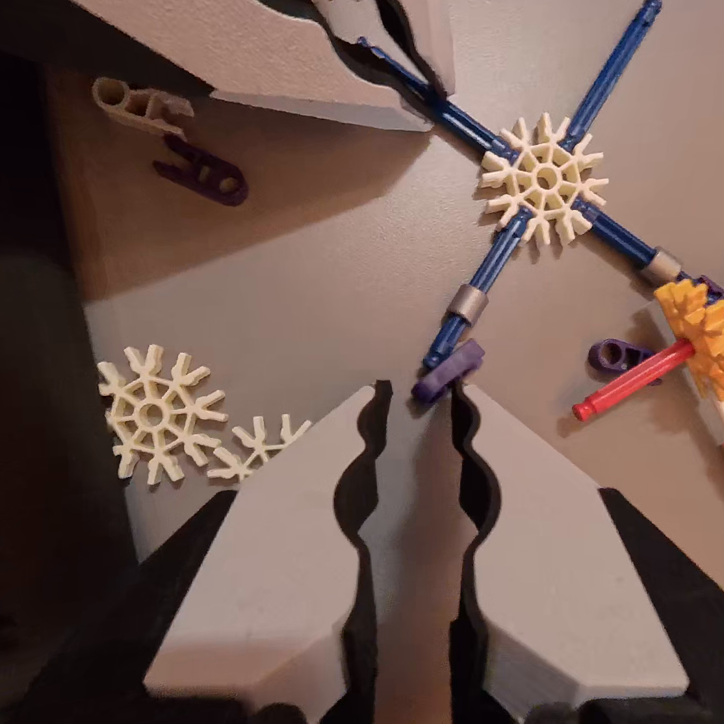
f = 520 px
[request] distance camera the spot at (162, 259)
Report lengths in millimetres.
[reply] Around 161 millimetres
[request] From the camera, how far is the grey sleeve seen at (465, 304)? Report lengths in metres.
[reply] Around 0.154 metres
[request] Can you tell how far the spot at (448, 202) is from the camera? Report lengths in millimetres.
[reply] Around 164 millimetres
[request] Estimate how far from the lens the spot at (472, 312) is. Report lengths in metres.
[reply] Around 0.154 metres
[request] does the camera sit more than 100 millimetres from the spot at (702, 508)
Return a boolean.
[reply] True
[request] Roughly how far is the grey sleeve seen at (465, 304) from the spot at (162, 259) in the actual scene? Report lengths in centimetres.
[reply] Around 8.7 centimetres
